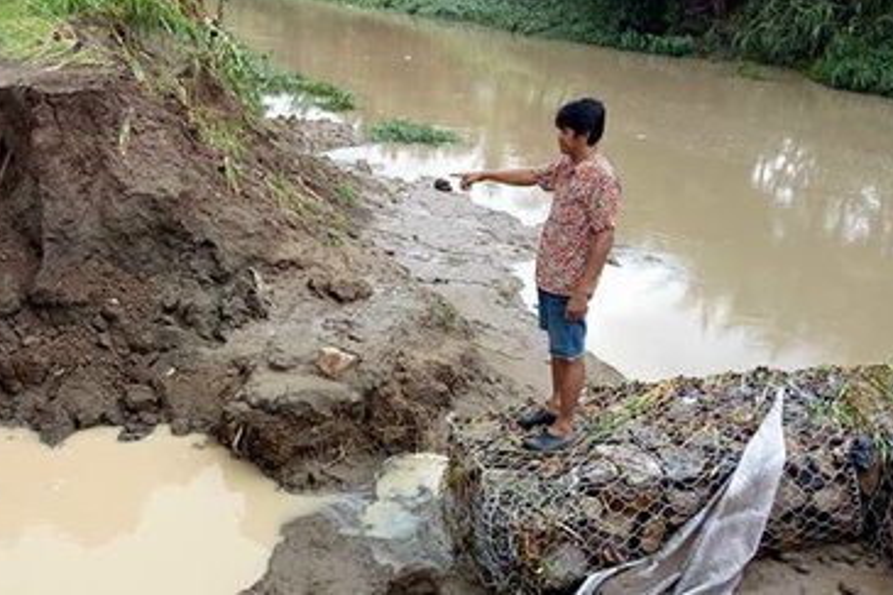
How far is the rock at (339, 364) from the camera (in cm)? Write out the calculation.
Endpoints: (313, 360), (358, 360)
True size: about 20.7 cm
Size in pixels = 358 - 313 = 45 px
Focal length: about 1100 px
Distance = focal length * true size / size in pixels = 1100 * 20.7 / 45 = 506.0 cm
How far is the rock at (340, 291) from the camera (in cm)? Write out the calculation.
Endpoints: (308, 287), (373, 289)
True size: about 35.3 cm
Size in pixels = sqrt((373 - 308)^2 + (289 - 287)^2) = 65 px
Distance = focal length * true size / size in pixels = 1100 * 35.3 / 65 = 597.4 cm
